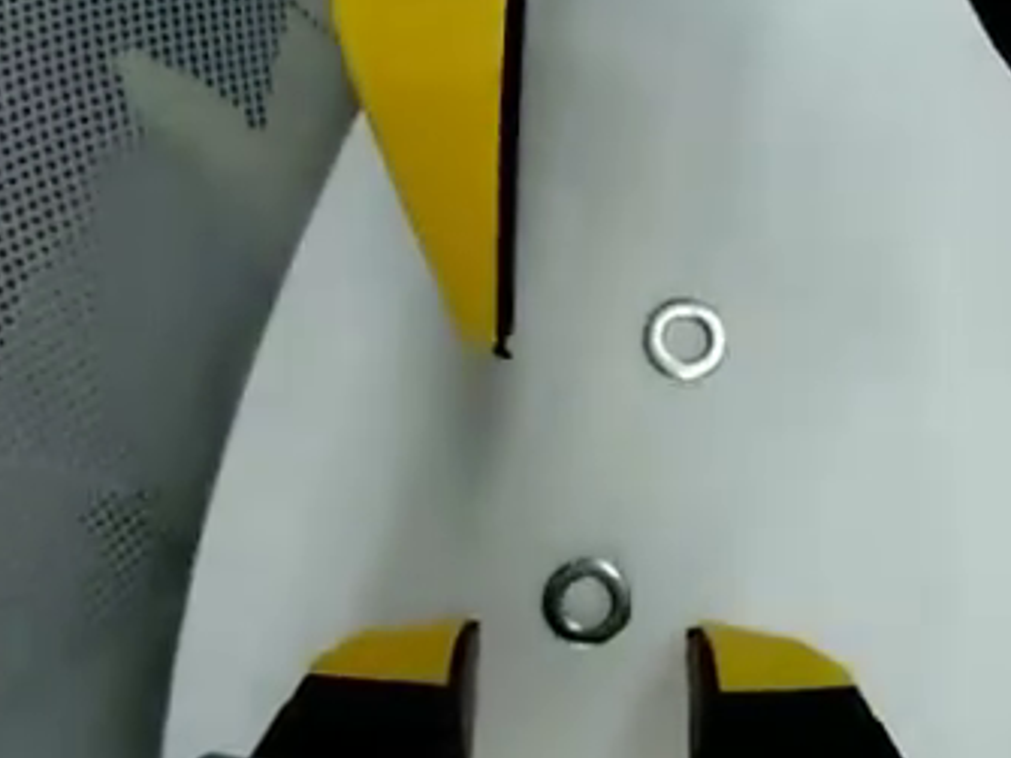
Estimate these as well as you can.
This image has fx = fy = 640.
Prompt: I need the width of the small steel washer near (583, 569). Roughly is fine. Use a full sentence.
Response: The small steel washer near (583, 569) is approximately 0.02 m in width.

Prompt: From the camera, how far is the small steel washer near (583, 569)? Roughly is fine. Use a full sentence.
Response: Judging by eye, the small steel washer near (583, 569) is 0.13 m from the camera.

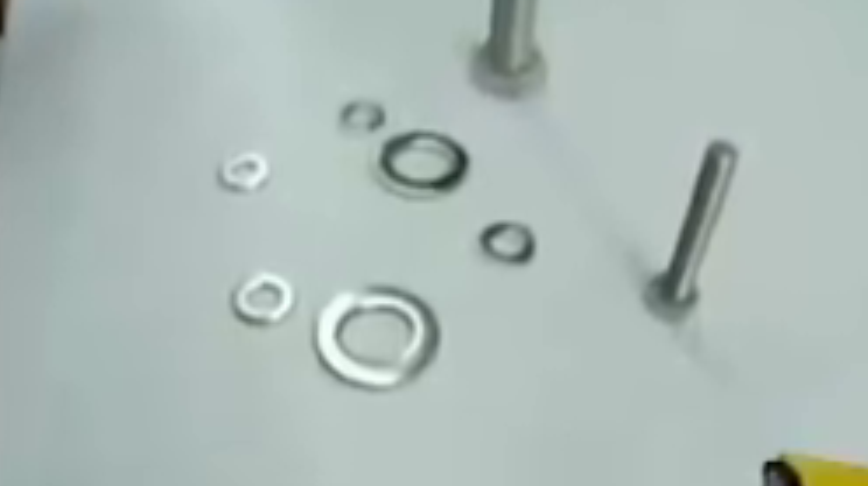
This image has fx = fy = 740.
Prompt: I need the width of the washer near (369, 372). Roughly is fine. Tell me briefly.
Response: The washer near (369, 372) is approximately 0.04 m in width.

Prompt: From the camera, how far is the washer near (369, 372)? Roughly is fine. Use a full sentence.
Response: Judging by eye, the washer near (369, 372) is 0.20 m from the camera.

